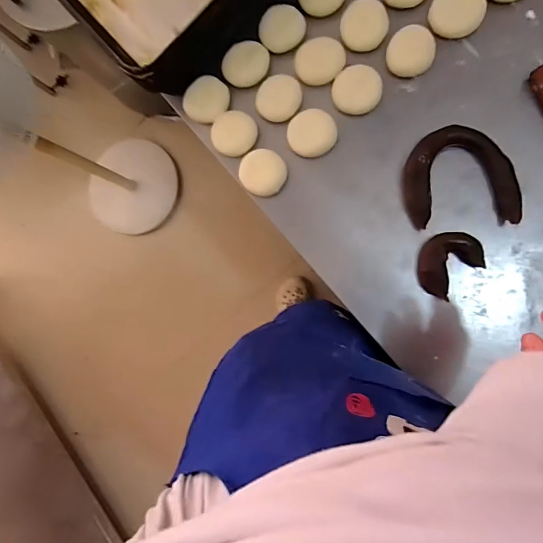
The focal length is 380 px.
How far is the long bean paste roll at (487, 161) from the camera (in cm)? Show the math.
Edges: (400, 183), (518, 183)
Physical size: about 15.0 cm
Size in the image = 518 - 400 = 118 px
Distance = focal length * physical size / size in the image = 380 * 15.0 / 118 = 48.3 cm
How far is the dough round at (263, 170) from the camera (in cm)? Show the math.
Edges: (238, 173), (288, 173)
Physical size: about 7.0 cm
Size in the image = 288 - 238 = 50 px
Distance = focal length * physical size / size in the image = 380 * 7.0 / 50 = 53.2 cm
